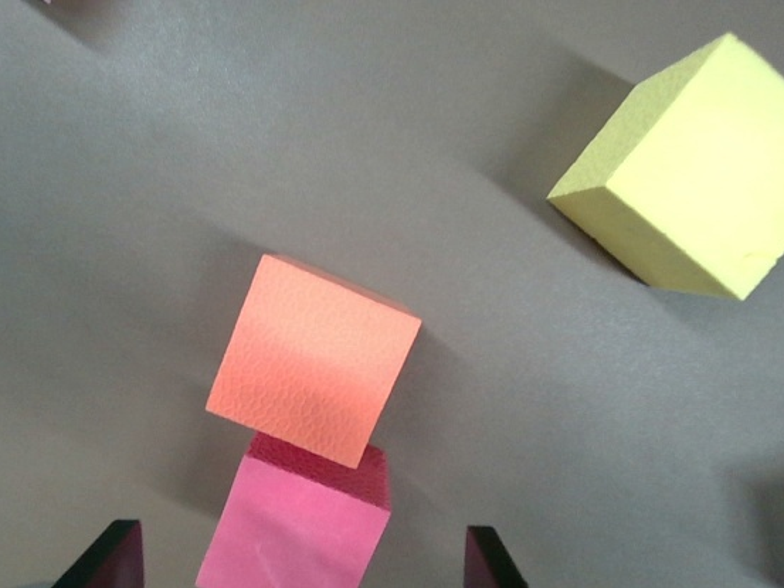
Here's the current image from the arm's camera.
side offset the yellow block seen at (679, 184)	right by 0.12 m
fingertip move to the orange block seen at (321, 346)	right by 0.00 m / up by 0.06 m / forward by 0.03 m
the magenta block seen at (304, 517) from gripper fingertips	0.04 m
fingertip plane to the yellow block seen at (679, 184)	0.03 m
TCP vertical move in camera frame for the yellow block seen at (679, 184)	up
